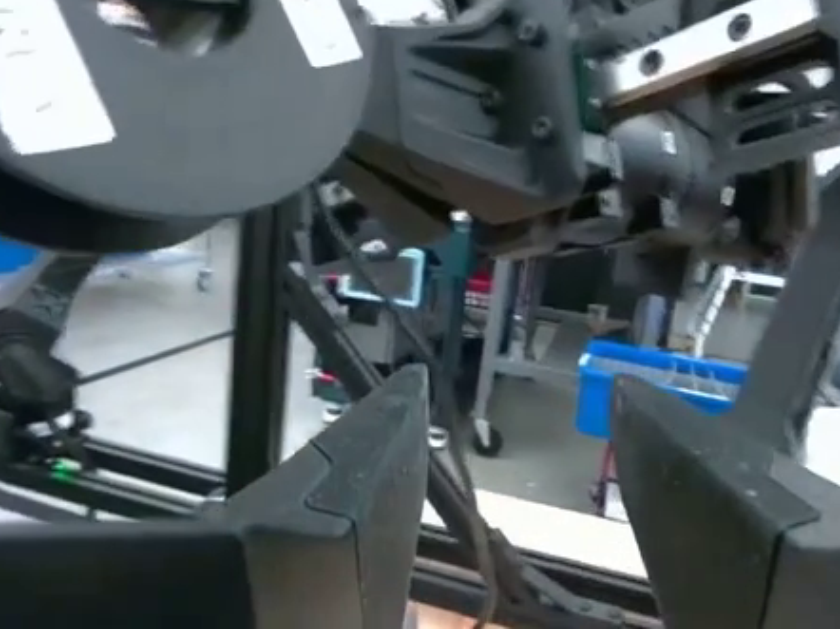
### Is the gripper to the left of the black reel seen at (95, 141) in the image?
nope

